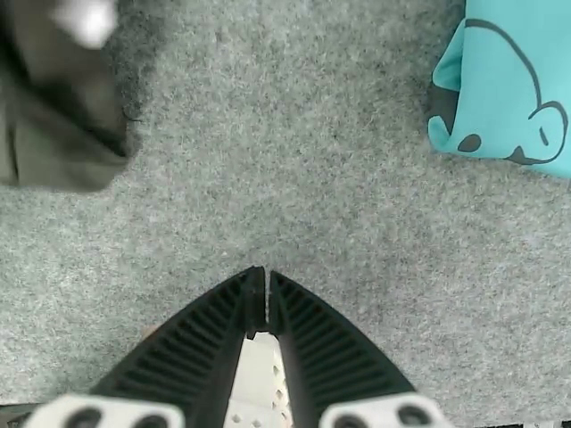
What's the camera-distance offset of the olive shirt near (53, 117) beyond the teal shirt near (508, 88)?
26 millimeters

Estimate how far from the lens point (360, 160) is.
209 millimeters

whats closer to the camera point (338, 73) or point (21, 398)
Point (338, 73)

What's the depth to point (524, 206)?
219 millimeters

distance from the teal shirt near (508, 88) to point (21, 398)?
326 millimeters

How far is it from point (524, 206) over to the olive shirt near (53, 117)?
247 millimeters

At what distance from the camera does point (343, 45) appear?
191 millimeters

